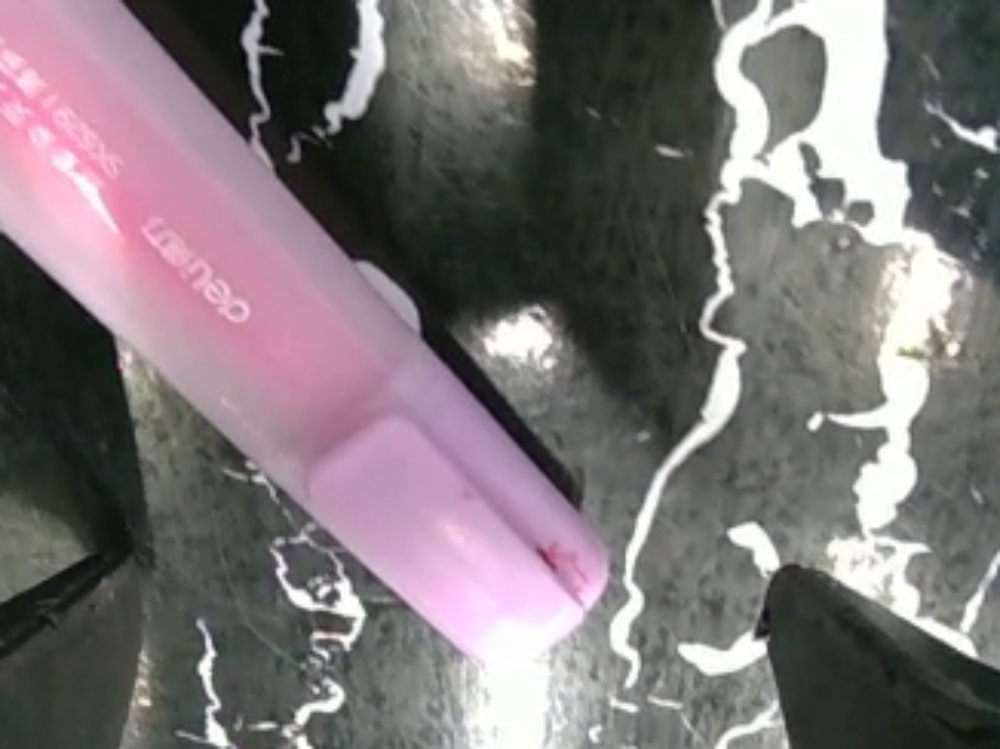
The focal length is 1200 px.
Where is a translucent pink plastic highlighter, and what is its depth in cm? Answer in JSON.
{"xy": [145, 253], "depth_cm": 11.5}
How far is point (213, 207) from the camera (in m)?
0.114
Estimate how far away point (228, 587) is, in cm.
15.9
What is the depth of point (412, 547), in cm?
13.6
